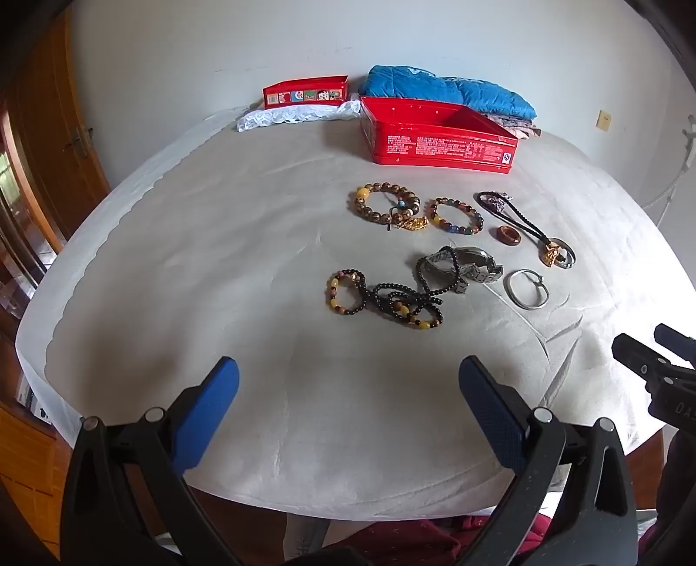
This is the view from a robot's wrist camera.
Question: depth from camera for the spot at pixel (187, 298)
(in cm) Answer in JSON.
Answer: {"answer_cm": 21.3}

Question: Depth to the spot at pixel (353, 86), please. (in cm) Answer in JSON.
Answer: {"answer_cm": 72.6}

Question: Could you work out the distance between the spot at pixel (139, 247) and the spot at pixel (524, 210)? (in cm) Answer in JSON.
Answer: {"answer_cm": 51.8}

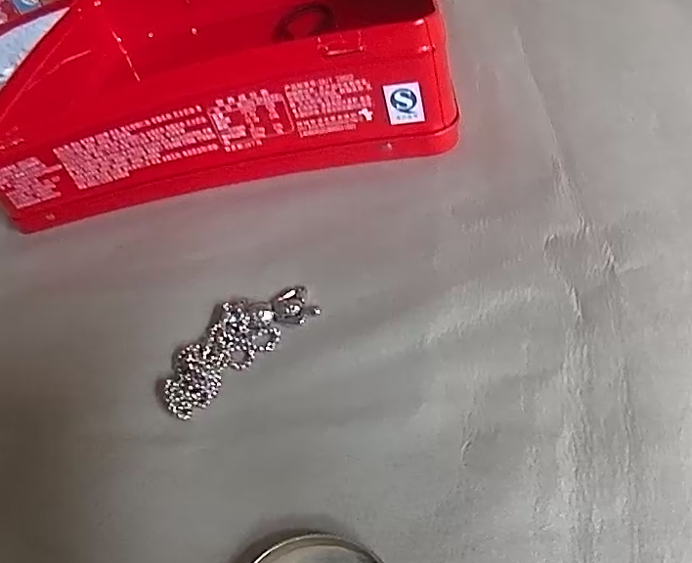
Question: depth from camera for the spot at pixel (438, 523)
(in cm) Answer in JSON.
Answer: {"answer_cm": 16.0}

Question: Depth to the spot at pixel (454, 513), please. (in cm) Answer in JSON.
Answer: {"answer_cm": 16.1}

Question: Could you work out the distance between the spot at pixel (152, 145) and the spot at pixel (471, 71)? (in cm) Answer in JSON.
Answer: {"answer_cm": 17.3}

